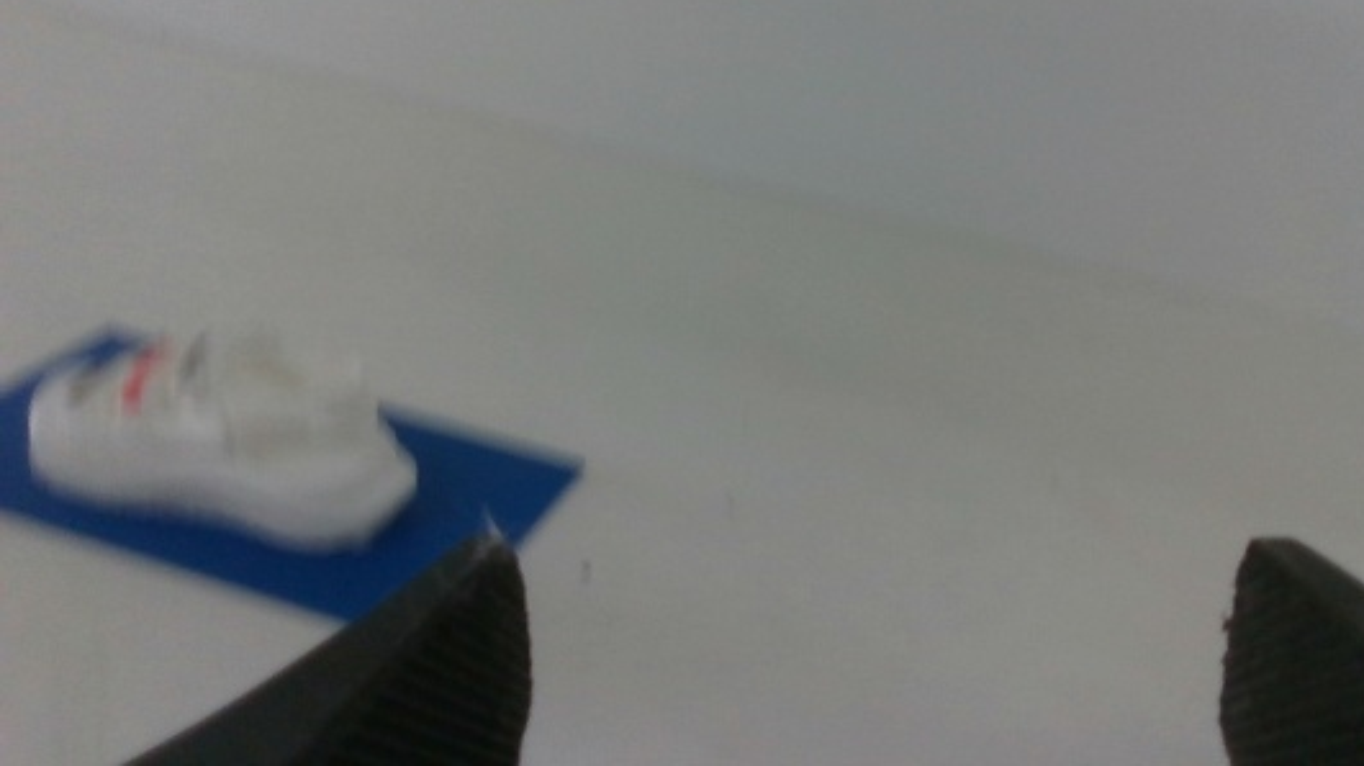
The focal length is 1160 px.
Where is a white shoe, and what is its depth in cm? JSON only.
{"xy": [232, 433], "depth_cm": 35.1}
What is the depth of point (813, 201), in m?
0.684
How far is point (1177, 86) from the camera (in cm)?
60.2
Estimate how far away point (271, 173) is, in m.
0.612
